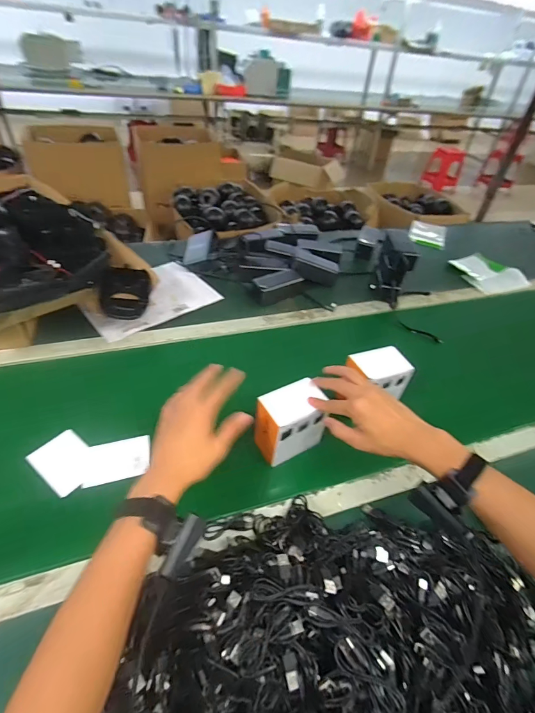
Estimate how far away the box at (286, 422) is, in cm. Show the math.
Endpoints: (309, 378), (272, 467)
True size ≈ 15.5 cm
Size in the image = √((309 - 272)² + (467 - 378)²) = 96 px
Focal length ≈ 360 px
Depth = focal length × true size / size in the image = 360 × 15.5 / 96 = 58.1 cm
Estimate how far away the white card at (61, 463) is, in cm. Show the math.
Endpoints: (46, 443), (82, 485)
True size ≈ 8.6 cm
Size in the image = √((82 - 46)² + (485 - 443)²) = 55 px
Depth = focal length × true size / size in the image = 360 × 8.6 / 55 = 56.3 cm
